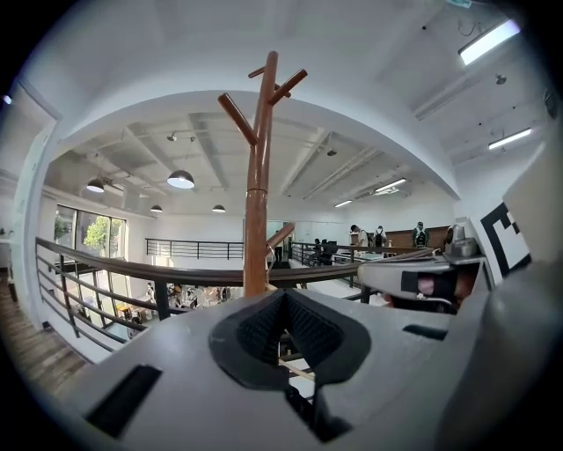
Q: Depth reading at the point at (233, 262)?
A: approximately 5.55 m
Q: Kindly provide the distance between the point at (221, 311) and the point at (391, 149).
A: approximately 1.95 m
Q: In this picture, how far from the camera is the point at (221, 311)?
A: approximately 0.07 m
